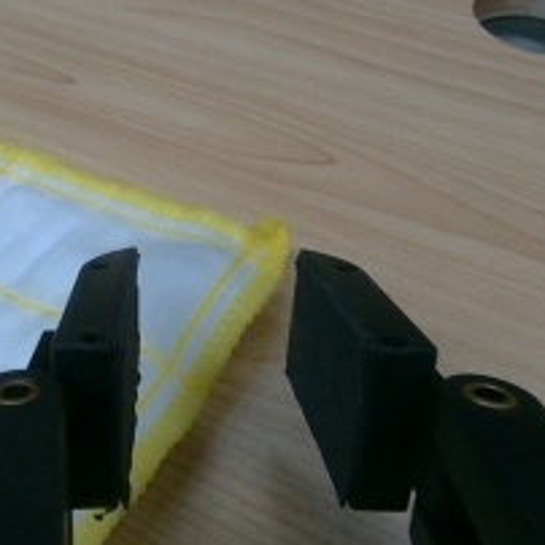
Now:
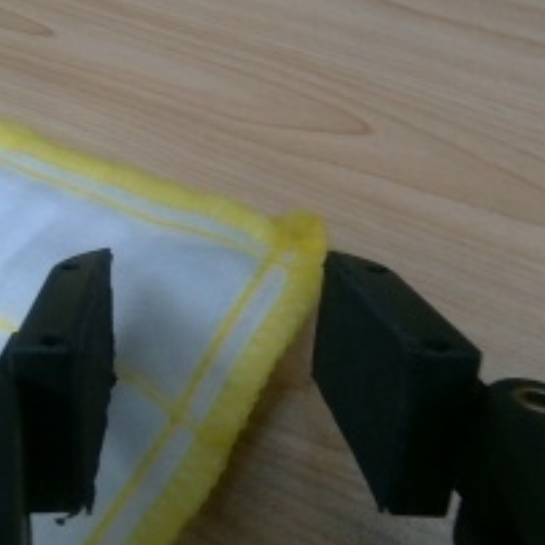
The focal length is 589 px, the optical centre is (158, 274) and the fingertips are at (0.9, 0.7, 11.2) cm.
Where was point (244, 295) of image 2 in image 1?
[222, 278]
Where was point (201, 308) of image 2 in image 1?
[187, 286]
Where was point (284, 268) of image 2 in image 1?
[255, 259]
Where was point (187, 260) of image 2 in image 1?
[179, 254]
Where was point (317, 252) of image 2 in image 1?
[282, 247]
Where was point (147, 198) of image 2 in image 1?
[150, 211]
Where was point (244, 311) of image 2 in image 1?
[221, 290]
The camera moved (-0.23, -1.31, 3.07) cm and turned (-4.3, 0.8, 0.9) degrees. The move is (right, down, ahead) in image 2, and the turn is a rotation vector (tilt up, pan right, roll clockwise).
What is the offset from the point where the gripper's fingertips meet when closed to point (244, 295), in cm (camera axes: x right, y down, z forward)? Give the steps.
Match in image 1: (222, 278)
Lens distortion: small
Corrected for the turn = (222, 278) rotated by (4.3, -0.8, -0.9) degrees = (214, 233)
Shift in y = 233 - 295 = -62 px
Pixels from centre = 233 - 274 = -41 px
Depth = (focal length * move down - pixels from centre * move ahead) / shift = (589 * (-1.31) - (-41) * 3.07) / (-62) = (-771.59 - (-125.87)) / (-62) = -645.72 / (-62) = 10.4 cm
Right of the camera = (x - centre x) * depth / focal length = (244 - 158) * 10.4 / 589 = 1.5 cm
Down from the camera = (y - centre y) * depth / focal length = (295 - 274) * 10.4 / 589 = 0.4 cm
Offset = (right, down, depth) - fingertips = (1.5, 0.4, 10.4) - (0.9, 0.7, 11.2) = (0.6, -0.3, -0.8) cm
If I closed now, would that point be between the fingertips? yes
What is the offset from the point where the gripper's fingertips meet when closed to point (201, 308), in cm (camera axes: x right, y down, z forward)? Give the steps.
Match in image 1: (187, 286)
Lens distortion: small
Corrected for the turn = (187, 286) rotated by (4.3, -0.8, -0.9) degrees = (179, 241)
Shift in y = 241 - 308 = -67 px
Pixels from centre = 241 - 274 = -33 px
Depth = (focal length * move down - pixels from centre * move ahead) / shift = (589 * (-1.31) - (-33) * 3.07) / (-67) = (-771.59 - (-101.31)) / (-67) = -670.28 / (-67) = 10.0 cm
Right of the camera = (x - centre x) * depth / focal length = (201 - 158) * 10.0 / 589 = 0.7 cm
Down from the camera = (y - centre y) * depth / focal length = (308 - 274) * 10.0 / 589 = 0.6 cm
Offset = (right, down, depth) - fingertips = (0.7, 0.6, 10.0) - (0.9, 0.7, 11.2) = (-0.2, -0.1, -1.2) cm
If I closed now, would that point be between the fingertips? yes
